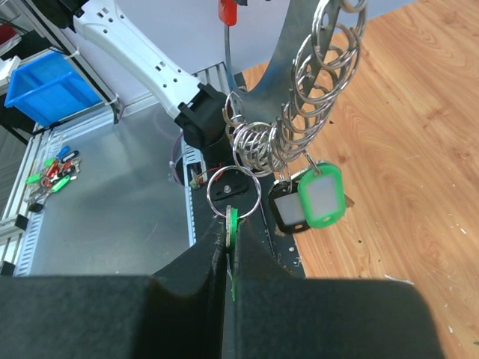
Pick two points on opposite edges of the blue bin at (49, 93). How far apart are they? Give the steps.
True size ≈ 18.0 cm
Opposite edges: (34, 61), (60, 119)
Size in pixels = √((60 - 34)² + (119 - 61)²) = 64 px
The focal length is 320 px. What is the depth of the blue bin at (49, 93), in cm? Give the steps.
Distance from the camera = focal length · true size / size in pixels = 320 · 18.0 / 64 = 90.0 cm
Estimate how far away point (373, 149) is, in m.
0.52
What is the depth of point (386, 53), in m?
0.64
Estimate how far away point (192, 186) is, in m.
0.59
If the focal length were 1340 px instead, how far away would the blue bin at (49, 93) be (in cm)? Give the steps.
Distance from the camera = focal length · true size / size in pixels = 1340 · 18.0 / 64 = 376.9 cm
